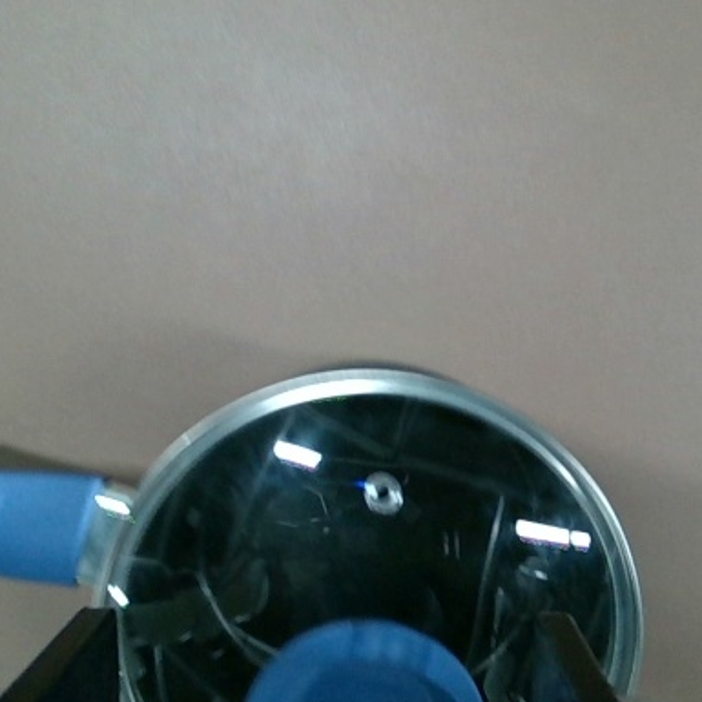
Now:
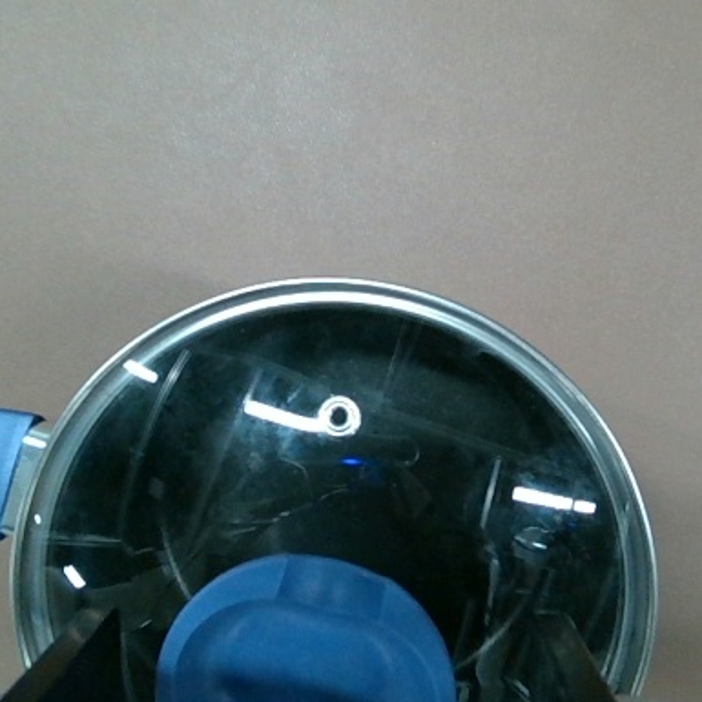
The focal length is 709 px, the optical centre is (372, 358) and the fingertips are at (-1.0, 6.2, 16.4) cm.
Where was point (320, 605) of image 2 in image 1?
[379, 664]
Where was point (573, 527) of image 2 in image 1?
[570, 559]
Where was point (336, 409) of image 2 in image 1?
[380, 487]
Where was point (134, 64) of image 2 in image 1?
[173, 140]
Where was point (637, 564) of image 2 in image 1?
[625, 592]
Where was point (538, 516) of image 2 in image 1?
[539, 549]
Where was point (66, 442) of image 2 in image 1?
[143, 512]
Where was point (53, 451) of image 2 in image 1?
[133, 520]
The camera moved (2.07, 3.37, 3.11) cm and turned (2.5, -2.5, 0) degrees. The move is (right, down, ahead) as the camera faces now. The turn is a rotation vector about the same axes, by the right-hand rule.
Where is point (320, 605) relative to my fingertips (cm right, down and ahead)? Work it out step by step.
Same point in image 1: (379, 664)
Lens distortion: small
Corrected for the turn = (379, 664) rotated by (-2.5, 2.5, 0) degrees = (410, 702)
Disparity in y = 702 - 605 = 97 px
Pixels from centre = 702 - 358 = 344 px
Depth = (focal length * move down - pixels from centre * move ahead) / disparity = (709 * 3.37 - 344 * 3.11) / 97 = (2389.33 - 1069.84) / 97 = 1319.49 / 97 = 13.6 cm
Right of the camera = (x - centre x) * depth / focal length = (320 - 372) * 13.6 / 709 = -1.0 cm
Down from the camera = (y - centre y) * depth / focal length = (605 - 358) * 13.6 / 709 = 4.7 cm
From the fingertips = (right, down, depth) - fingertips = (-1.0, 4.7, 13.6) - (-1.0, 6.2, 16.4) = (0.0, -1.5, -2.8) cm
Between the fingers? maybe
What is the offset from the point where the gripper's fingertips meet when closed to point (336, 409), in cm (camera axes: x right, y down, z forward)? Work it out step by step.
Same point in image 1: (380, 487)
Lens distortion: small
Corrected for the turn = (380, 487) rotated by (-2.5, 2.5, 0) degrees = (411, 519)
Disparity in y = 519 - 409 = 110 px
Pixels from centre = 519 - 358 = 161 px
Depth = (focal length * move down - pixels from centre * move ahead) / disparity = (709 * 3.37 - 161 * 3.11) / 110 = (2389.33 - 500.71) / 110 = 1888.62 / 110 = 17.2 cm
Right of the camera = (x - centre x) * depth / focal length = (336 - 372) * 17.2 / 709 = -0.9 cm
Down from the camera = (y - centre y) * depth / focal length = (409 - 358) * 17.2 / 709 = 1.2 cm
From the fingertips = (right, down, depth) - fingertips = (-0.9, 1.2, 17.2) - (-1.0, 6.2, 16.4) = (0.1, -5.0, 0.8) cm
Between the fingers? no
